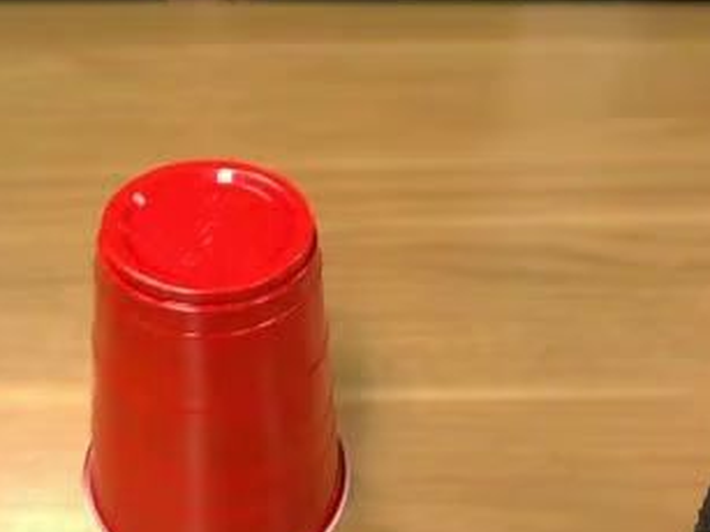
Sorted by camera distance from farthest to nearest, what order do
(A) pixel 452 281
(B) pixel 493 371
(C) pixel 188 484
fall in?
(A) pixel 452 281, (B) pixel 493 371, (C) pixel 188 484

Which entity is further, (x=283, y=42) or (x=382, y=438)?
(x=283, y=42)

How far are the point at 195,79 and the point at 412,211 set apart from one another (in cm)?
17.0

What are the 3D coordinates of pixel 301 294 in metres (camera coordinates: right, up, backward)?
(-0.015, -0.008, -0.254)

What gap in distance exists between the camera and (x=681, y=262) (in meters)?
0.435

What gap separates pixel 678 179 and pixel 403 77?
0.166 metres

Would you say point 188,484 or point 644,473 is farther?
point 644,473

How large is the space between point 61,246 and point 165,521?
0.577 feet

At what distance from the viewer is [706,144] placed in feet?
1.686

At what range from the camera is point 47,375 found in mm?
352

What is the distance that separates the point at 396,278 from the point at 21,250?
17.3cm

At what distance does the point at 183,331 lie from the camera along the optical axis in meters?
0.240

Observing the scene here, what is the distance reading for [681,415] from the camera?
365mm

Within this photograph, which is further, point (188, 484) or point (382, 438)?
point (382, 438)

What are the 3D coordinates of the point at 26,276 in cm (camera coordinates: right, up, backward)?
(-14.7, -0.5, -39.3)

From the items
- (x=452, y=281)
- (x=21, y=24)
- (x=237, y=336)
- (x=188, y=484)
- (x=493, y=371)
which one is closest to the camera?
(x=237, y=336)

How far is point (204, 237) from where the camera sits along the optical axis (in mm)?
252

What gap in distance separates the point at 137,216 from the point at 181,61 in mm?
316

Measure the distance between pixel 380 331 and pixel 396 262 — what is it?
0.046m

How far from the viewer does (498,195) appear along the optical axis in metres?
0.465

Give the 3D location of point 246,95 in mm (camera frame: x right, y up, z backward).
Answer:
(-64, 99, -521)

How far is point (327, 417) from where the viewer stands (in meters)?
0.294

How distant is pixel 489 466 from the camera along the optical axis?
33.9cm
